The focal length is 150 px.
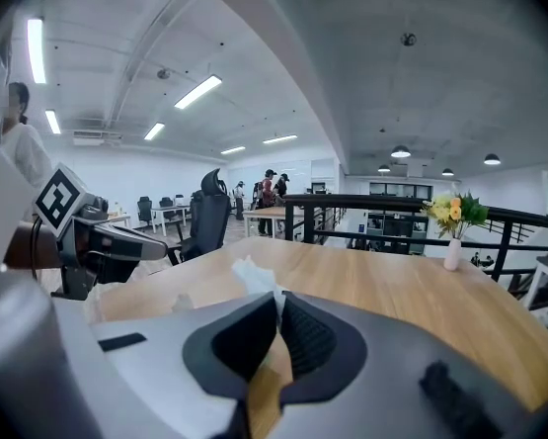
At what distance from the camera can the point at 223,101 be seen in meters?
3.296

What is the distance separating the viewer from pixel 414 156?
13.078 ft

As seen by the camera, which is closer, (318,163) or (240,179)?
(318,163)

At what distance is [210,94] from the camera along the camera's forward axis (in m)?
2.922

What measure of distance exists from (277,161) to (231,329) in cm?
594.2

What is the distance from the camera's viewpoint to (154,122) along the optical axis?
340.0 centimetres

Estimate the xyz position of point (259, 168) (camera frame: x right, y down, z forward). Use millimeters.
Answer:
(-605, -2052, 5820)

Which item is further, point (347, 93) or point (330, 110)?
point (347, 93)

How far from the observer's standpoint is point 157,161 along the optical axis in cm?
429.3

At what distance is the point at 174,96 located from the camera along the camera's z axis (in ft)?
8.662

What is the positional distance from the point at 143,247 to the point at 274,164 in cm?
587.7

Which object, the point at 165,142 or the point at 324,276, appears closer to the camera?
the point at 324,276

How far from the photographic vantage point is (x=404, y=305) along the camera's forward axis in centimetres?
26.5

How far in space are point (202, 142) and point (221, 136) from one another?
2.817 ft

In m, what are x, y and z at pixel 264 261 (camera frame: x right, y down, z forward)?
(-0.039, 0.165, 0.571)

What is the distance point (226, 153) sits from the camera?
6.196 meters

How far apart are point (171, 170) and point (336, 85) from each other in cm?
570.6
